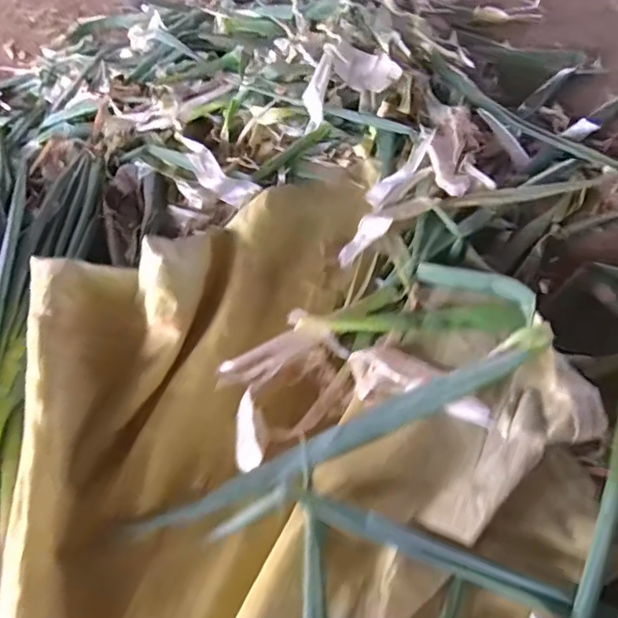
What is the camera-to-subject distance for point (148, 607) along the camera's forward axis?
528 millimetres

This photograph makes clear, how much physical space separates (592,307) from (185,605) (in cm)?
58.5

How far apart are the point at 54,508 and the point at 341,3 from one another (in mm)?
1045

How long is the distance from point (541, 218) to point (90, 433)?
707 millimetres

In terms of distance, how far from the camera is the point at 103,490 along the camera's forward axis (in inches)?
23.35

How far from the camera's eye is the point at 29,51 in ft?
5.427

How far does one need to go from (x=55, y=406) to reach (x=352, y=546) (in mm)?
361

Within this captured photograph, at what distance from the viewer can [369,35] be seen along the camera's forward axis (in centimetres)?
105.4

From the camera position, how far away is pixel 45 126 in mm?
1193

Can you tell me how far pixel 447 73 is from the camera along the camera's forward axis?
1.020 m

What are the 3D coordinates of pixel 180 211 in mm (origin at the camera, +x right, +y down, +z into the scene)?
(-227, -172, 948)

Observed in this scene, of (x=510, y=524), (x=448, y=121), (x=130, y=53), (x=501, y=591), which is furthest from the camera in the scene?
(x=130, y=53)

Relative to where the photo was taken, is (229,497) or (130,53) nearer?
(229,497)

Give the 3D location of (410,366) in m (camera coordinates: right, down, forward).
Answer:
(0.117, 0.066, 0.622)

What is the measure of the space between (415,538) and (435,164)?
1.884 feet

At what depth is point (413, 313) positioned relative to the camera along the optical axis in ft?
2.282

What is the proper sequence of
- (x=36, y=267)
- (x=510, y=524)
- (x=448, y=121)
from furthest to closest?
(x=448, y=121) > (x=36, y=267) > (x=510, y=524)

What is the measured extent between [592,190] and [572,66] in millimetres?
432

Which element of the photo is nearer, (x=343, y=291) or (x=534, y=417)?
(x=534, y=417)

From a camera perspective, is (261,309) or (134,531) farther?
(261,309)

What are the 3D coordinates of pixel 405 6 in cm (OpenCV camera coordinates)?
(21.8, -68.5, 121.5)

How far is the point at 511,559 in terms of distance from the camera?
1.728 feet

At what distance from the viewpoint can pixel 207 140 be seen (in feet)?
3.441
